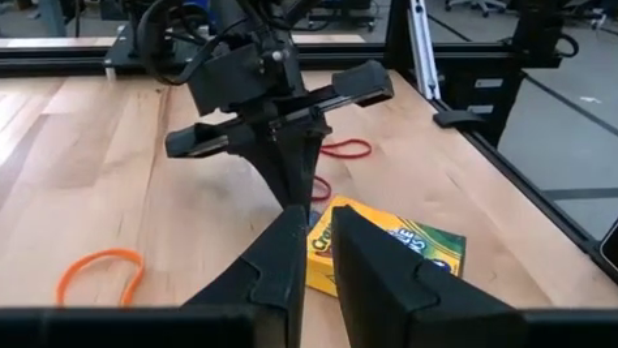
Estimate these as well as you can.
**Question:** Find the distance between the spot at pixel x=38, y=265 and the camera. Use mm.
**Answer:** about 280 millimeters

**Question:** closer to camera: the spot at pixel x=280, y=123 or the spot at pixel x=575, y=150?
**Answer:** the spot at pixel x=280, y=123

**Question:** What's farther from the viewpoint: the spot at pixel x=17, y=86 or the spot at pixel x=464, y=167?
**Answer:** the spot at pixel x=17, y=86

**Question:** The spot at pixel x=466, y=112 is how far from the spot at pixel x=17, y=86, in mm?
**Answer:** about 566 millimeters

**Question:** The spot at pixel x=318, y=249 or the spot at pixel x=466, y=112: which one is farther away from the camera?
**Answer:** the spot at pixel x=466, y=112

